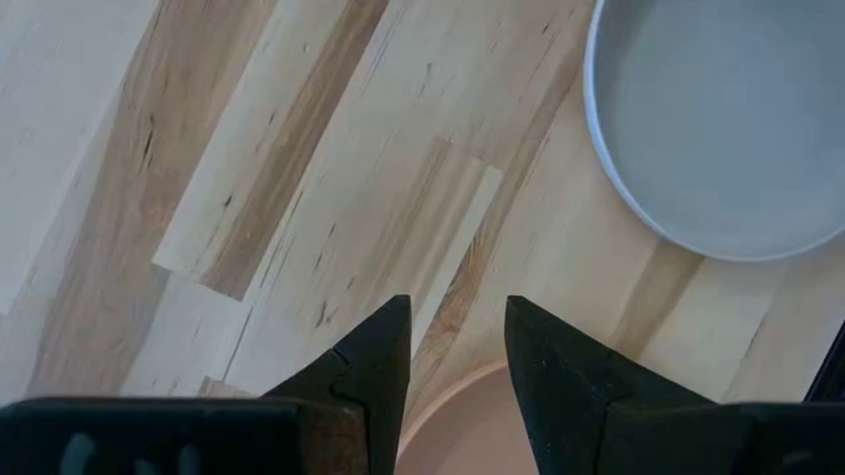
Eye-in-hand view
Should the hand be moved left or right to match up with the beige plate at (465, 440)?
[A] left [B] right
B
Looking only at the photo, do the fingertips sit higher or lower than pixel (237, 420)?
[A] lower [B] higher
B
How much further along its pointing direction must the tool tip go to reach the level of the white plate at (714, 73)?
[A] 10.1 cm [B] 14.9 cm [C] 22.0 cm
B
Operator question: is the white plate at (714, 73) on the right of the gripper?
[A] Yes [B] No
A
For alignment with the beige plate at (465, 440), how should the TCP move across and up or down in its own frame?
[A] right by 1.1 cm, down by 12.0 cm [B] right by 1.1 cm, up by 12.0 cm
A
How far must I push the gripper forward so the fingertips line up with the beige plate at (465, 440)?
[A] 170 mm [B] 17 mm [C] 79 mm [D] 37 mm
C
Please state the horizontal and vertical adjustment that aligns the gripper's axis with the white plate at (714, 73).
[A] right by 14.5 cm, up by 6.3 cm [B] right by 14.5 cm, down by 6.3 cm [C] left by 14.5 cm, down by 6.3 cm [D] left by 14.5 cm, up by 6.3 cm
A
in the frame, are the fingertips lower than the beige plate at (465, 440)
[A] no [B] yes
A
